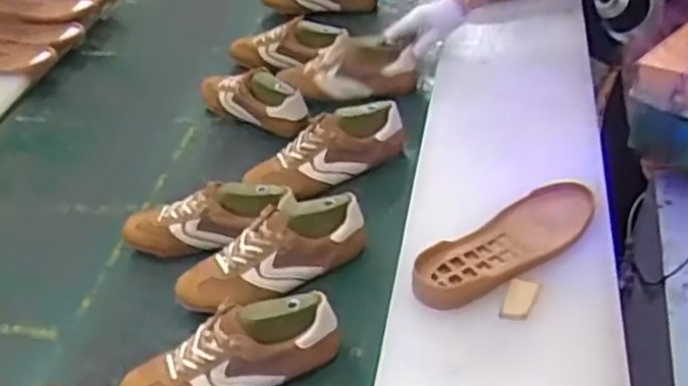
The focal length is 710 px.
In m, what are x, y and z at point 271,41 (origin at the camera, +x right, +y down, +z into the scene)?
(-0.141, -0.293, 1.379)

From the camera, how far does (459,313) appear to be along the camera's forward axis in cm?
79.5

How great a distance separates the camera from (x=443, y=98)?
1.19 meters

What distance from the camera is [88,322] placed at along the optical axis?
0.90 m

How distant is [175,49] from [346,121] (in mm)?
767

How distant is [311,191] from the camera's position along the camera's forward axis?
1089 mm

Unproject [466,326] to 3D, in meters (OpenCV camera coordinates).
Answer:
(0.134, 0.148, 0.782)

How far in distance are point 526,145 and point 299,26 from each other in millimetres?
476

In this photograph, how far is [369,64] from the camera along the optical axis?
4.223 ft

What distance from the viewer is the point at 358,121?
1.08 metres

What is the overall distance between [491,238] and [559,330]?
0.15 m

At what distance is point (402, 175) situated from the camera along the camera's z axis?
108.2cm

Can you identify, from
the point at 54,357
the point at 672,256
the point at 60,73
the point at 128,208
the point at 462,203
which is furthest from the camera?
the point at 60,73

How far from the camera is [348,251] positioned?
3.064 feet

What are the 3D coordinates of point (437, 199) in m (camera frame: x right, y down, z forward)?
(0.158, 0.011, 1.215)

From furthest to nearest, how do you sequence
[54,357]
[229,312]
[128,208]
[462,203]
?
[462,203] → [128,208] → [54,357] → [229,312]

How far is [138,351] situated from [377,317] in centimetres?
31.1

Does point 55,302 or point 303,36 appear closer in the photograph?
point 55,302

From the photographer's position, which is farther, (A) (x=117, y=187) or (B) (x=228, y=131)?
(B) (x=228, y=131)

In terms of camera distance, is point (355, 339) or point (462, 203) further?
point (462, 203)

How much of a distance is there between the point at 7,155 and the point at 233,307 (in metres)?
0.79

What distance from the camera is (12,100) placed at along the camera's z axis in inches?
56.83

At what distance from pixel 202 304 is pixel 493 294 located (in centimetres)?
36.2
